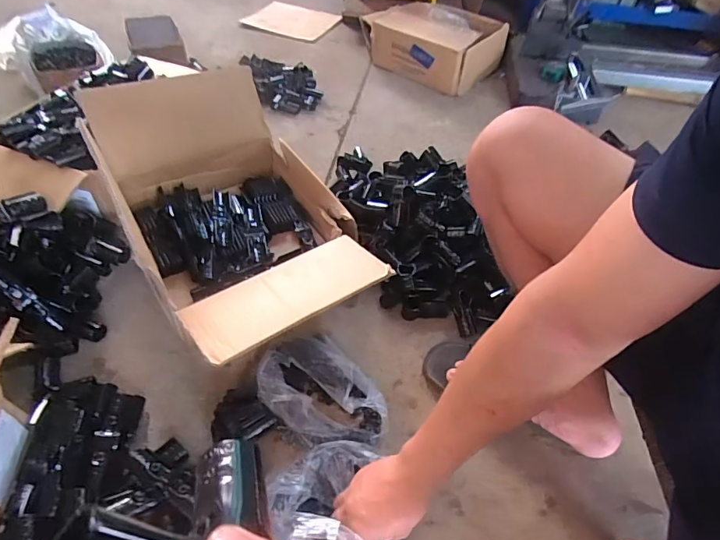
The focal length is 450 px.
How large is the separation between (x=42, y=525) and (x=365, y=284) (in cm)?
49.3

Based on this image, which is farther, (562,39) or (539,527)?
(562,39)

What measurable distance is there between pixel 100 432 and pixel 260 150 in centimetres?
57.4

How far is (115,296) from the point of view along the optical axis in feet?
2.70

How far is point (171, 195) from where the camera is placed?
87.0 cm

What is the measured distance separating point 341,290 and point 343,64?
111.4 centimetres

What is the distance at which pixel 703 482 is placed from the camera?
1.257ft

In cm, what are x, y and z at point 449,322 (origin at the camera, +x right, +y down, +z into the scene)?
(16.2, 9.7, 81.7)

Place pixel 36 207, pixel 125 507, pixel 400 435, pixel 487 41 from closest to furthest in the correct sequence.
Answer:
pixel 125 507 < pixel 400 435 < pixel 36 207 < pixel 487 41

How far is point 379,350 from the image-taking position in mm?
775

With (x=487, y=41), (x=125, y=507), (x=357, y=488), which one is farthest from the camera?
(x=487, y=41)

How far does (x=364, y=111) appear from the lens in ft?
4.30

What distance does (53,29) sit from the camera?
4.736 ft

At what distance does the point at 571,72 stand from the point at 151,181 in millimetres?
1199

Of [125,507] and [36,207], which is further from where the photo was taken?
[36,207]

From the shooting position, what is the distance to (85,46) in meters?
1.40

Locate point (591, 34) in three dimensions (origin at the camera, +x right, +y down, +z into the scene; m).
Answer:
(0.862, -0.873, 1.673)

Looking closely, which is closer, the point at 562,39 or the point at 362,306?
the point at 362,306

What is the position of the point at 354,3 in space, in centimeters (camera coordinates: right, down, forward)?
(-2.0, -95.8, 164.9)

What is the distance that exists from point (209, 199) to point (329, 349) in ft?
1.30

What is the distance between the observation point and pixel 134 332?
791 millimetres

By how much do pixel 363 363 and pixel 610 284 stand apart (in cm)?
48.5

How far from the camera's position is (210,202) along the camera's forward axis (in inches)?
34.40
